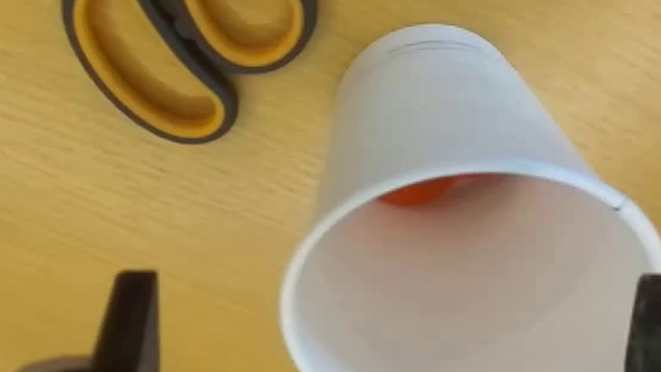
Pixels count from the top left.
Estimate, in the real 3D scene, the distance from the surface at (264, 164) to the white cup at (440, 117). Around 4.4 in.
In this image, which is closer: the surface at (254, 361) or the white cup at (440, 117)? The white cup at (440, 117).
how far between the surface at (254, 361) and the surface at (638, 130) Around 6.6 in.
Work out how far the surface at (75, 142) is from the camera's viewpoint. Around 12.0 in.
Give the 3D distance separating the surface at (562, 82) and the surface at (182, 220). Around 5.5 in.
